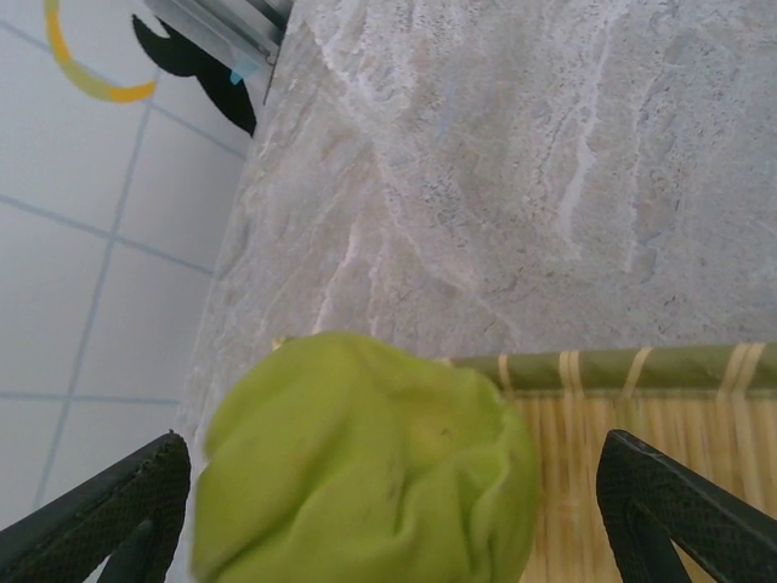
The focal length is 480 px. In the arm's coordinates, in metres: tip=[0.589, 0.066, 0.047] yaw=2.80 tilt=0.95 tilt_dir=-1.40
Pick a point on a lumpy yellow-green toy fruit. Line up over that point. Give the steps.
Lumpy yellow-green toy fruit: pixel (364, 474)
Going straight down, the gripper lands at: (393, 457)
Gap right in the image ≈ 0.009 m (measured parallel to the ground, though from here the point appears left of the landing spot)
Gap up in the image ≈ -0.002 m
Image right, in the arm's axes = (cos(yaw), sin(yaw)) = (cos(2.80), sin(2.80)) = (-0.942, 0.335)
Image up, in the arm's axes = (-sin(yaw), cos(yaw)) = (-0.335, -0.942)
Move = gap right · image right + gap up · image up = 0.009 · (-0.942, 0.335) + (-0.002) · (-0.335, -0.942) = (-0.008, 0.005) m
New position = tip + move = (0.589, 0.066) + (-0.008, 0.005) = (0.581, 0.071) m
Distance to move = √((-0.008)² + 0.005²) = 0.009 m
Lined up to begin with (within 0.02 m)? 0.009 < 0.02, so yes
